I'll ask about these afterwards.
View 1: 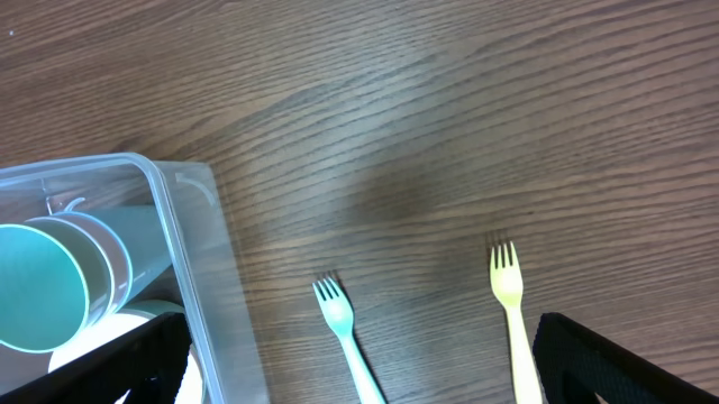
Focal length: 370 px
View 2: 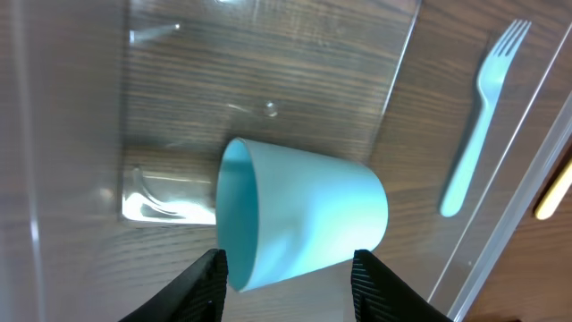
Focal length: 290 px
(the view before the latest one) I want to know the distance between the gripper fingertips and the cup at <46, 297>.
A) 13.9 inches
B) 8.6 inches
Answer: B
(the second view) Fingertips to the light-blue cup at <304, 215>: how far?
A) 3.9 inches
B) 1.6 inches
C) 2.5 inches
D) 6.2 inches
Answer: B
